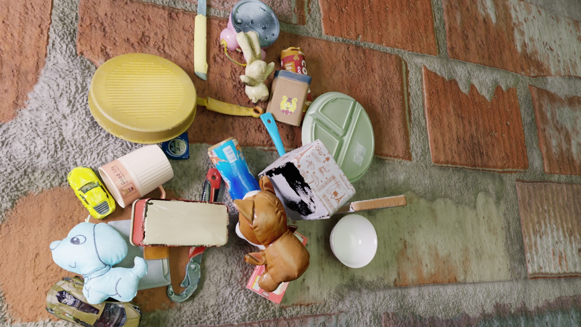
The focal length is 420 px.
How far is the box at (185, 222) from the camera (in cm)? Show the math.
Opposite edges: (131, 222), (229, 223)
Actual size ≈ 17.9 cm
Apparent size = √((229 - 131)² + (223 - 222)²) = 98 px
Depth = focal length · actual size / apparent size = 420 · 17.9 / 98 = 76.7 cm
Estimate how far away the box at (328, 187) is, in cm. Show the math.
Opposite edges: (259, 174), (405, 204)
Actual size ≈ 30.0 cm
Apparent size = √((405 - 259)² + (204 - 174)²) = 149 px
Depth = focal length · actual size / apparent size = 420 · 30.0 / 149 = 84.6 cm
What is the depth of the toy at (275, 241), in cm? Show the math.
Opposite edges: (245, 197), (289, 281)
Actual size ≈ 18.5 cm
Apparent size = √((289 - 245)² + (281 - 197)²) = 95 px
Depth = focal length · actual size / apparent size = 420 · 18.5 / 95 = 81.8 cm
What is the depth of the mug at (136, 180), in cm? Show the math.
Opposite edges: (108, 190), (166, 155)
Actual size ≈ 12.5 cm
Apparent size = √((166 - 108)² + (190 - 155)²) = 68 px
Depth = focal length · actual size / apparent size = 420 · 12.5 / 68 = 77.2 cm
